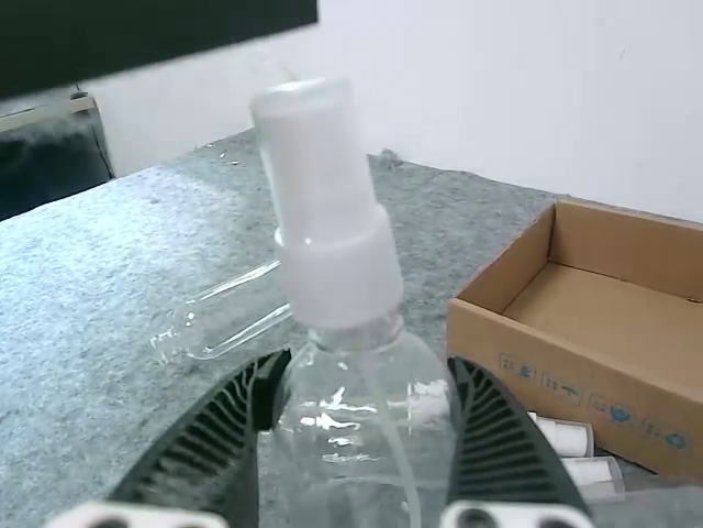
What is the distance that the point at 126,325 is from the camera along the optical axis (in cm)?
36.5

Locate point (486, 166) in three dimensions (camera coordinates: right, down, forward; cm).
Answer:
(13.1, -10.4, 52.7)

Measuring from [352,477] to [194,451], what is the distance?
41mm

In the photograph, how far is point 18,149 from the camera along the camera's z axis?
1222 millimetres

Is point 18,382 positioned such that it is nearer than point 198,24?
No

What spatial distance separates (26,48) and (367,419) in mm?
102

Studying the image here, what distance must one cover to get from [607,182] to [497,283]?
0.213 m

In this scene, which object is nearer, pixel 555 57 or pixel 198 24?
pixel 198 24

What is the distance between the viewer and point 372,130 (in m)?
0.610

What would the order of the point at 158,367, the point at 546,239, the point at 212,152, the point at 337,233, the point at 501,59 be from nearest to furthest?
the point at 337,233 < the point at 158,367 < the point at 546,239 < the point at 501,59 < the point at 212,152

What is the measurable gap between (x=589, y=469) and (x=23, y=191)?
1457mm

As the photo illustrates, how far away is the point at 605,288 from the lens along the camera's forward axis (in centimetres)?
34.6

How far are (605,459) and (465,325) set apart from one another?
3.43 inches

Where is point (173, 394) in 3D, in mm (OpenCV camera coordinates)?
(-115, 78, 300)

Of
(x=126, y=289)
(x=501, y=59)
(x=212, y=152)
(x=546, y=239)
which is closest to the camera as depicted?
(x=546, y=239)

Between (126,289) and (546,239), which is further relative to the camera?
(126,289)

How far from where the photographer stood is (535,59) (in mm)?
447

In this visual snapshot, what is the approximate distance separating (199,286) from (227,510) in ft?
1.099

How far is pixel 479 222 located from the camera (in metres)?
0.450

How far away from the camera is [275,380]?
0.400 ft

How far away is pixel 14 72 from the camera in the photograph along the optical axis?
9.1cm

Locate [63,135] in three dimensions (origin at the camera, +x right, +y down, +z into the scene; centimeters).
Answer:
(-75.3, -32.3, 124.9)

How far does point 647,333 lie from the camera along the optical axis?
30.6 centimetres
